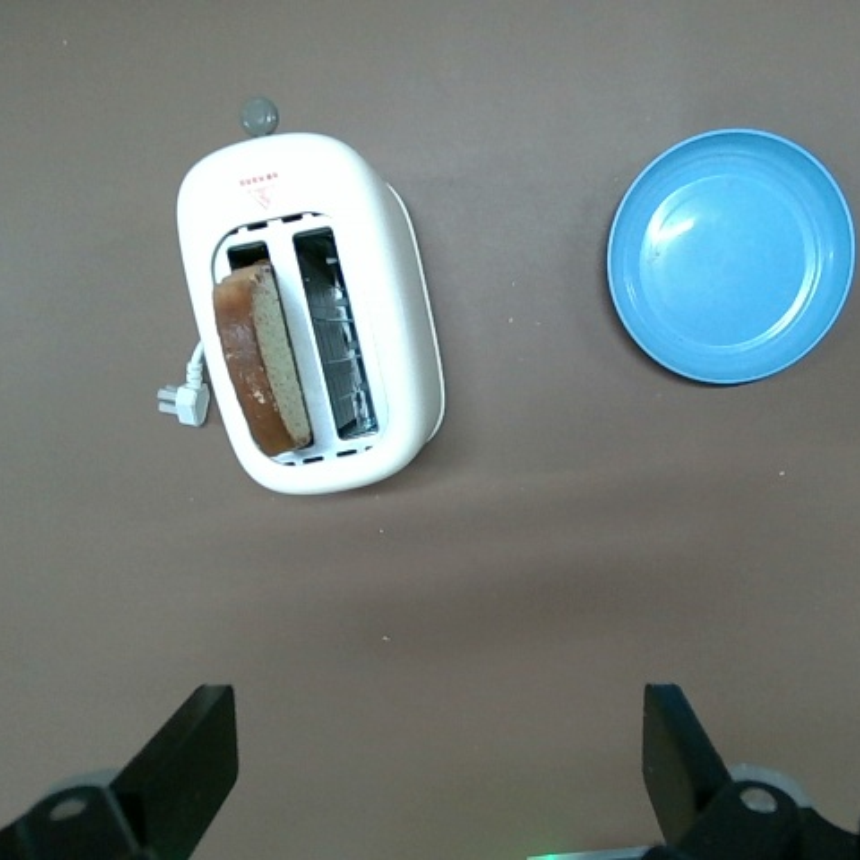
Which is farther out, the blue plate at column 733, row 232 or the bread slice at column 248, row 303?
blue plate
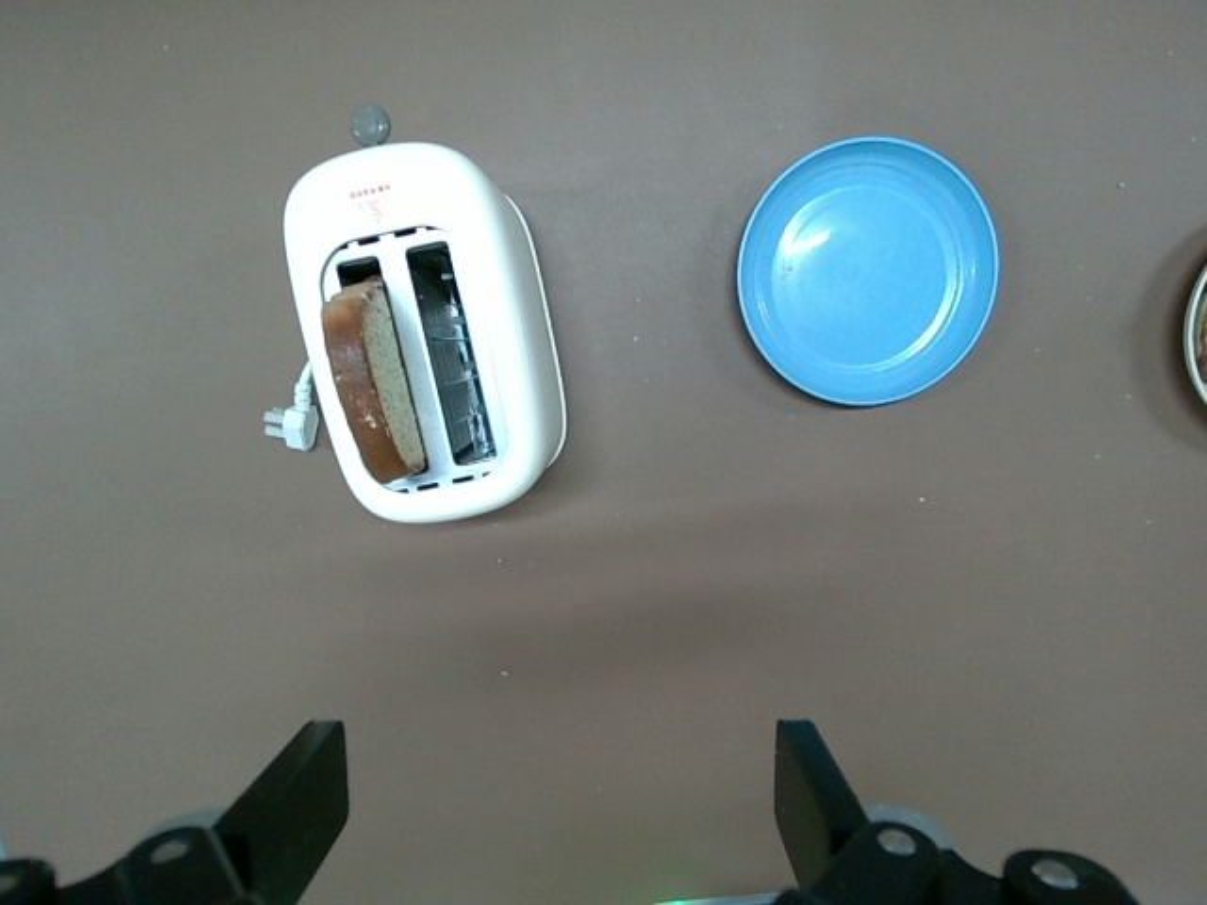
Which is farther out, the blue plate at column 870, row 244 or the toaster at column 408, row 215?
blue plate
